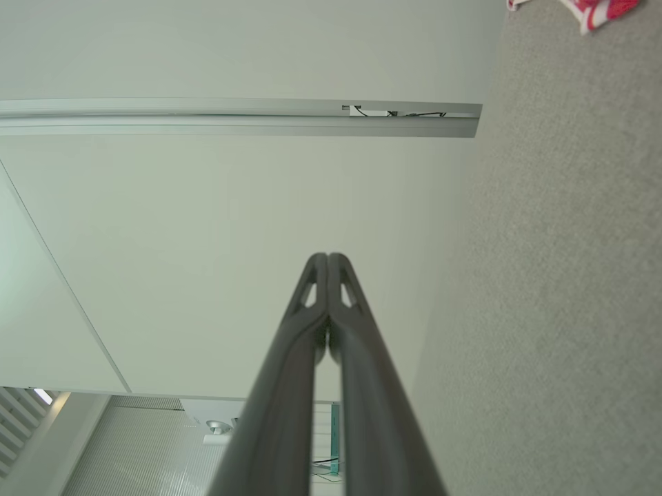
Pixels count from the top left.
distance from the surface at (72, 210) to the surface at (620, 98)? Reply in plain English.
About 97.5 cm.
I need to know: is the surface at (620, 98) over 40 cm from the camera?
No
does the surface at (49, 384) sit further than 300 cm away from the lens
No
